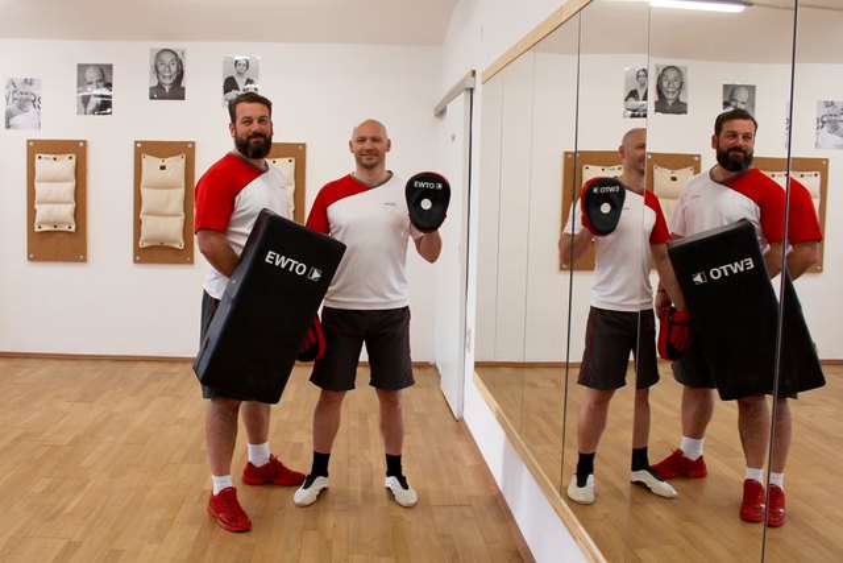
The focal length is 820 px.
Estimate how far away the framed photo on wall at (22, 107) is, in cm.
615.2
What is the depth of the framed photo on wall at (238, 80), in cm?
614.1
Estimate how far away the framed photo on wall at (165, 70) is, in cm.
613.7
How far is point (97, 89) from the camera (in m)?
6.133
